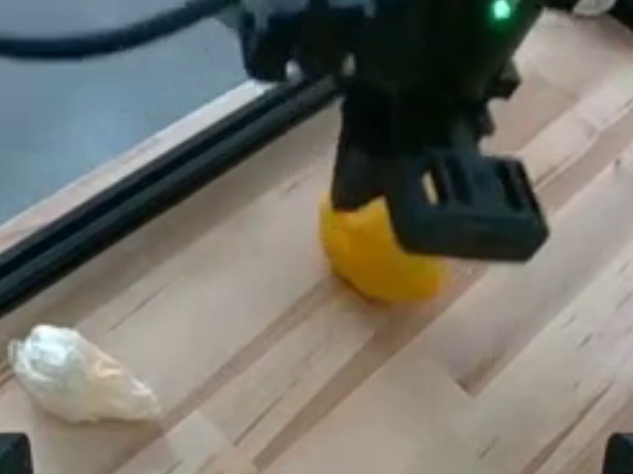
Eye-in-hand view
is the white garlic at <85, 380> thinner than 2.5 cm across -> nope
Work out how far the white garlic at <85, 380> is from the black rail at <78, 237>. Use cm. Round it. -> 9
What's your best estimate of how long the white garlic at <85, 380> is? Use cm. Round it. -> 6
